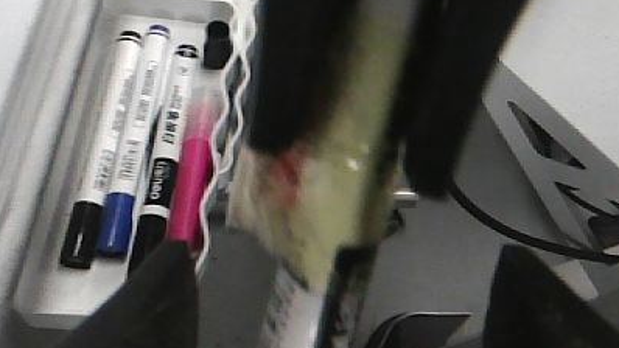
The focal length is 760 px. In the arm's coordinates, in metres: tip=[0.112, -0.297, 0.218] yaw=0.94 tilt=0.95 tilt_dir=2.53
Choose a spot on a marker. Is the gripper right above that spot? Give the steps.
Marker: at (305, 345)
Where the gripper would land: (340, 313)
Gap right in the image: about -0.005 m
Gap up in the image: about -0.003 m
Image right, in the arm's axes = (cos(yaw), sin(yaw)) = (cos(0.94), sin(0.94)) = (0.590, 0.808)
Image up, in the arm's axes = (-sin(yaw), cos(yaw)) = (-0.808, 0.590)
Move = gap right * image right + gap up * image up = -0.005 * (0.590, 0.808) + (-0.003) * (-0.808, 0.590) = (-0.001, -0.006) m
New position = tip + move = (0.112, -0.297) + (-0.001, -0.006) = (0.111, -0.303) m
Distance to move = sqrt((-0.001)^2 + (-0.006)^2) = 0.006 m
Lined up (within 0.02 m)? 0.006 < 0.02, so yes
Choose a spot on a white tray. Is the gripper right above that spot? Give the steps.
White tray: at (41, 305)
Where the gripper would land: (340, 313)
Gap right in the image: about -0.140 m
Gap up in the image: about 0.076 m
Image right, in the arm's axes = (cos(yaw), sin(yaw)) = (cos(0.94), sin(0.94)) = (0.590, 0.808)
Image up, in the arm's axes = (-sin(yaw), cos(yaw)) = (-0.808, 0.590)
Move = gap right * image right + gap up * image up = -0.140 * (0.590, 0.808) + 0.076 * (-0.808, 0.590) = (-0.144, -0.068) m
New position = tip + move = (0.112, -0.297) + (-0.144, -0.068) = (-0.032, -0.365) m
Distance to move = sqrt((-0.144)^2 + (-0.068)^2) = 0.159 m
Lined up (within 0.02 m)? 0.159 >= 0.02, so no
